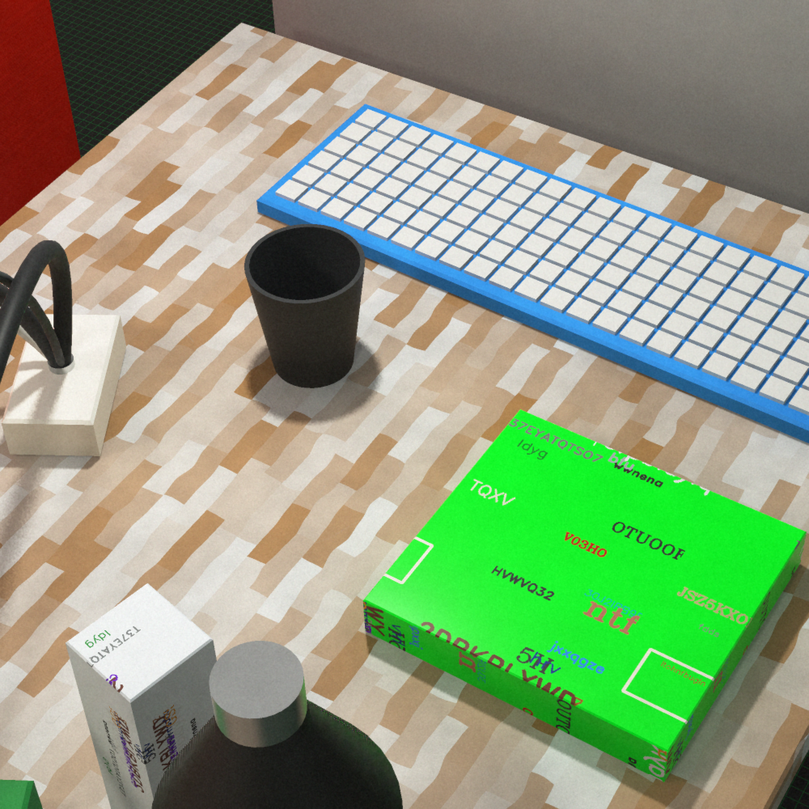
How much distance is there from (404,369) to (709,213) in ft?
0.831

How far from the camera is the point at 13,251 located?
1.188m

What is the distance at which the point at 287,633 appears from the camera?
956mm

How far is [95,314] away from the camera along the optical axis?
114.2 centimetres

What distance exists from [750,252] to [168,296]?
381 millimetres

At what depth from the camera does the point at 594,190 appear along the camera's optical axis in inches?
47.00

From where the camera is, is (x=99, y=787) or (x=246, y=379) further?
(x=246, y=379)

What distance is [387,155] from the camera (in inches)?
48.29

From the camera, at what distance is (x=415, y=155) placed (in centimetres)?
122.2

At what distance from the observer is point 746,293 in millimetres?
1114

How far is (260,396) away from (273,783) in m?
0.536

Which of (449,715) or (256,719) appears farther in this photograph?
(449,715)

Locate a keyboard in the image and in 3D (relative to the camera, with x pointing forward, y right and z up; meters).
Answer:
(565, 261), at (1.139, 0.104, 0.092)

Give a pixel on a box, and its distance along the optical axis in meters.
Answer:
(587, 590), 0.935 meters

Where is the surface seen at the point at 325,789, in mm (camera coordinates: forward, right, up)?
(576, -26, -126)

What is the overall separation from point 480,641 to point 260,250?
29.2 cm

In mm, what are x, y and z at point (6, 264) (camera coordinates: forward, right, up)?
(1179, -266, 93)

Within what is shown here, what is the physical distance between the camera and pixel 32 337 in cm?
102.8

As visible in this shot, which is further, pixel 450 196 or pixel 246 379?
pixel 450 196
